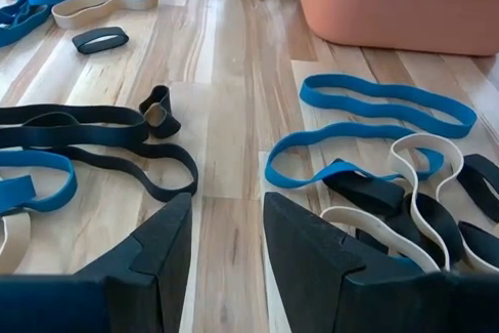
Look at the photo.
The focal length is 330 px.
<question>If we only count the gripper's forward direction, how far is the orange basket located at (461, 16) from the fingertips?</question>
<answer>0.282 m</answer>
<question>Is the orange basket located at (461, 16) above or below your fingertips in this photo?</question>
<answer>above</answer>
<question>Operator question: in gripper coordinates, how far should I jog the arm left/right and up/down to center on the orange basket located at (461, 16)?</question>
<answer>0.266 m right, then 0.071 m up</answer>
